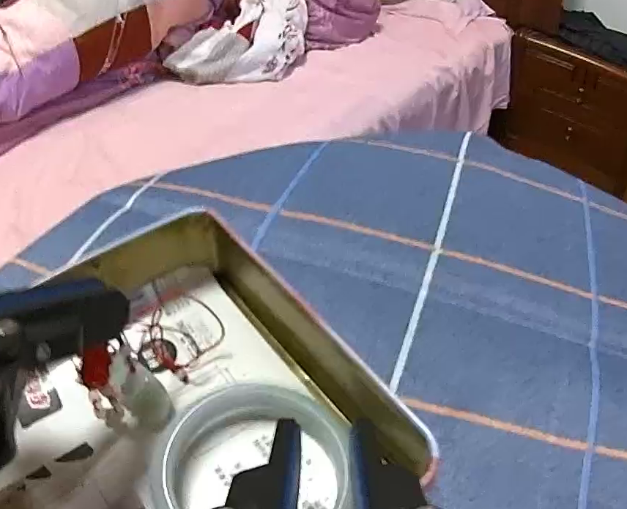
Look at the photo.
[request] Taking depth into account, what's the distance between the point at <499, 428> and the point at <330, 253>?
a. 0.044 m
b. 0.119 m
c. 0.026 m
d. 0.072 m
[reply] b
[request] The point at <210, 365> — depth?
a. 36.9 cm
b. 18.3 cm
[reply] b
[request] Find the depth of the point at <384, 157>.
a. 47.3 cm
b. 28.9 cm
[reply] b
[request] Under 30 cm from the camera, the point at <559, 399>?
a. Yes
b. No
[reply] a
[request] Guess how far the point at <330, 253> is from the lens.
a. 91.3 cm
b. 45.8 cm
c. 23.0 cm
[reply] c
